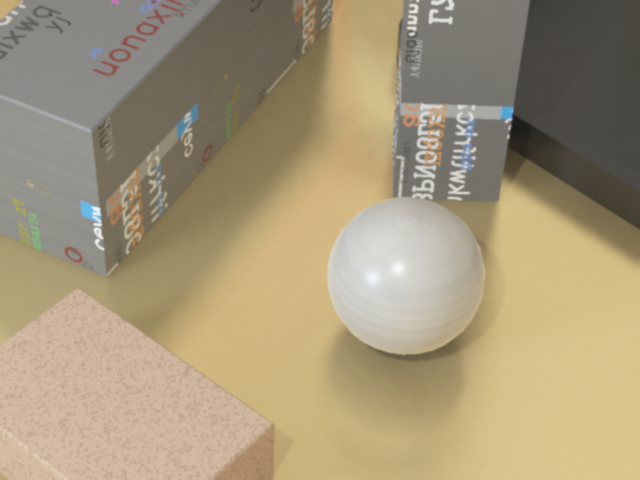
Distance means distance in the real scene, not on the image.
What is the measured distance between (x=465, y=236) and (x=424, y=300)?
0.03 m

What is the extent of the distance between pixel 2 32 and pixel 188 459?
18.5 centimetres

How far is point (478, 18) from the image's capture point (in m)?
0.55

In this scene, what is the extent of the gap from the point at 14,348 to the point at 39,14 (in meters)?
0.14

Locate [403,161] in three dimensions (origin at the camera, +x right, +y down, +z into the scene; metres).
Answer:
(0.033, -0.031, 0.599)

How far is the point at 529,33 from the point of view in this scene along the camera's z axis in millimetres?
689

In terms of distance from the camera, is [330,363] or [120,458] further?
[330,363]

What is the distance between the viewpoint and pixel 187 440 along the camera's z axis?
1.599 ft

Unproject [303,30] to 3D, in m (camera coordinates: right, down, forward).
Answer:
(-0.007, -0.093, 0.668)

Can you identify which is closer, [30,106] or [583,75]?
[30,106]

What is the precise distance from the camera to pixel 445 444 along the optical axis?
20.71 inches

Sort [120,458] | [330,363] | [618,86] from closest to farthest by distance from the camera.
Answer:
[120,458] → [330,363] → [618,86]

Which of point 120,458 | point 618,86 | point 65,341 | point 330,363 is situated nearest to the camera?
point 120,458

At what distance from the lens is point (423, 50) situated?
559 mm

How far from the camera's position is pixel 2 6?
0.70 m

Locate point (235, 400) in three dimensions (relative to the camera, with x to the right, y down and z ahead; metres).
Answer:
(-0.028, 0.053, 0.500)

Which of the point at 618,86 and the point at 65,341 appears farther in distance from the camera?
the point at 618,86

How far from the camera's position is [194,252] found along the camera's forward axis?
589 mm

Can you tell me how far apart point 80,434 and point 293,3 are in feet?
0.78

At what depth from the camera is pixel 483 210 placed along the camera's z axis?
0.61 m

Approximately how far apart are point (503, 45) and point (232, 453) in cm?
18.5

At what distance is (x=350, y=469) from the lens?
0.52 m

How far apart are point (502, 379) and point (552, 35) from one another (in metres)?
0.21
